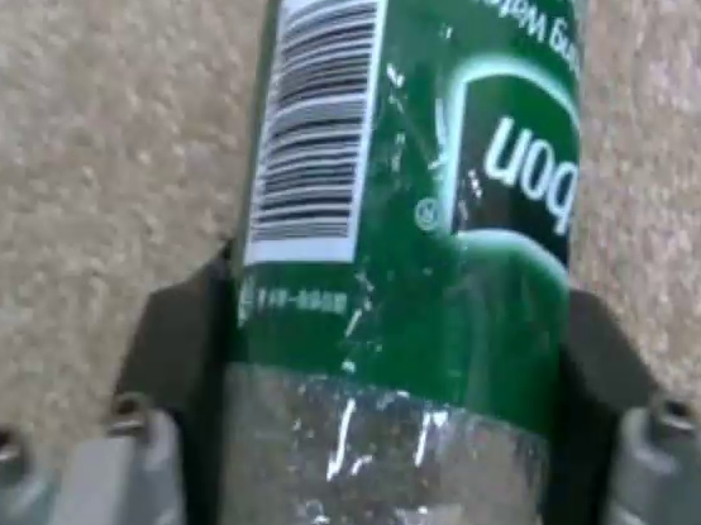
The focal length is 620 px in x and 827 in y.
Operator: Okay, how far behind the point at (306,261) does the point at (676,165) sit?
Robot: Something like 59 millimeters.
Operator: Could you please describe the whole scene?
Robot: A clear bottle with a green label is held between the dark fingers of a gripper, with grey metallic parts visible at the lower corners. The label carries a black-and-white barcode and white lettering that appears upside down. Behind it is a speckled beige surface that looks like carpet.
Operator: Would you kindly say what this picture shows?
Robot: The picture shows a close-up of a gripper holding a clear bottle with a green label above a beige, carpet-like surface.
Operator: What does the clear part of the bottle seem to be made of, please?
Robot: Clear plastic
